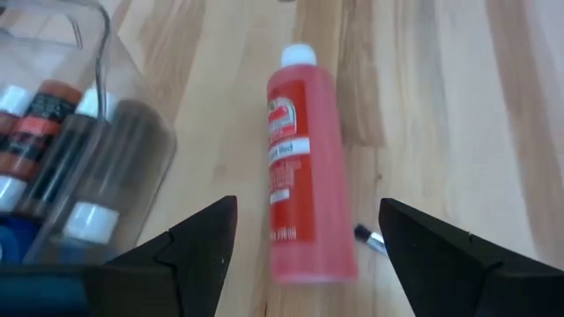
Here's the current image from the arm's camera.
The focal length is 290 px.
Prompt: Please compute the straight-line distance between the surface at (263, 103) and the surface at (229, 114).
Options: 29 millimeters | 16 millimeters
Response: 29 millimeters

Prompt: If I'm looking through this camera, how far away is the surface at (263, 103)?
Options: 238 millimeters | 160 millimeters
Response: 238 millimeters

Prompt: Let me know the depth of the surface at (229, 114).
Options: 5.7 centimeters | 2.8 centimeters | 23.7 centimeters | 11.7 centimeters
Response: 23.7 centimeters

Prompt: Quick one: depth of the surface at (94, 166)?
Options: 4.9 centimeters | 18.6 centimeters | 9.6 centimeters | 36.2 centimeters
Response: 18.6 centimeters

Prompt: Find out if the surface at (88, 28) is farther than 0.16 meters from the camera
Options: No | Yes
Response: Yes

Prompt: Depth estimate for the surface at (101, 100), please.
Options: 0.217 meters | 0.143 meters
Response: 0.217 meters

